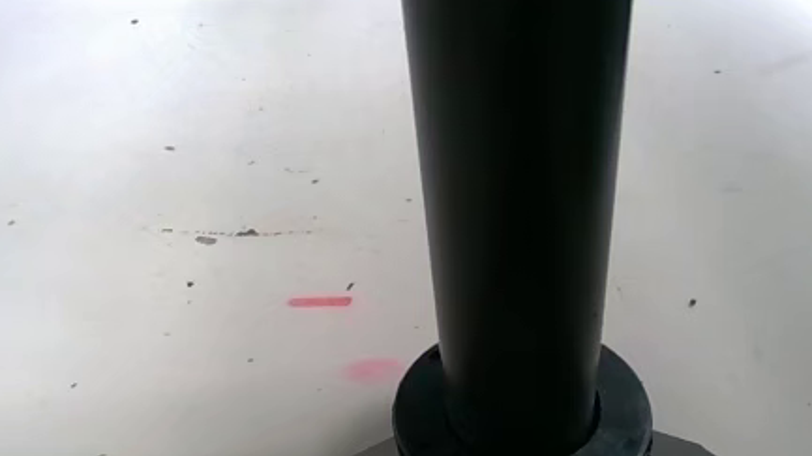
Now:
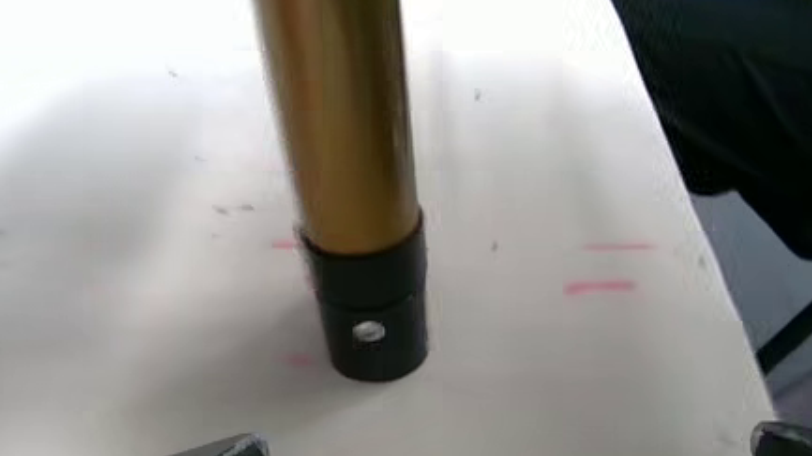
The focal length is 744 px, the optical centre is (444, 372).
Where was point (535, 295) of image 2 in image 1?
[807, 399]
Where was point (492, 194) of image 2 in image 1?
[663, 196]
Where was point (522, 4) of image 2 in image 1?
out of view
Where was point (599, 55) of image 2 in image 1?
out of view
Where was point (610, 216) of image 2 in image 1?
out of view
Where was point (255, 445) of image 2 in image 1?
on the gripper
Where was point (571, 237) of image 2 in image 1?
out of view
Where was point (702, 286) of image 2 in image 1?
out of view
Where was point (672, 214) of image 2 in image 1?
out of view
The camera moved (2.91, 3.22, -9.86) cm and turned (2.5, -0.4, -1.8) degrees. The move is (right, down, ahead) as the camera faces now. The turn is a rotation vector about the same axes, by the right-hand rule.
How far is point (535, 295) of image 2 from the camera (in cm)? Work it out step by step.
In image 1: (807, 399)
Lens distortion: small
Without the rotation = (807, 399) rotated by (-2.5, 0.4, 1.8) degrees = (813, 443)
Parallax in x = 813 − 535 = 278 px
Pixels from centre = 813 − 444 = 369 px
Depth = (focal length × move right − pixels from centre × move ahead) / parallax = (744 × 2.91 − 369 × (-9.86)) / 278 = (2165.04 − (-3638.34)) / 278 = 5803.38 / 278 = 20.9 cm
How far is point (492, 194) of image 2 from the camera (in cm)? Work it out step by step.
In image 1: (663, 196)
Lens distortion: small
Without the rotation = (663, 196) rotated by (-2.5, 0.4, 1.8) degrees = (672, 237)
Parallax in x = 672 − 492 = 180 px
Pixels from centre = 672 − 444 = 228 px
Depth = (focal length × move right − pixels from centre × move ahead) / parallax = (744 × 2.91 − 228 × (-9.86)) / 180 = (2165.04 − (-2248.08)) / 180 = 4413.12 / 180 = 24.5 cm
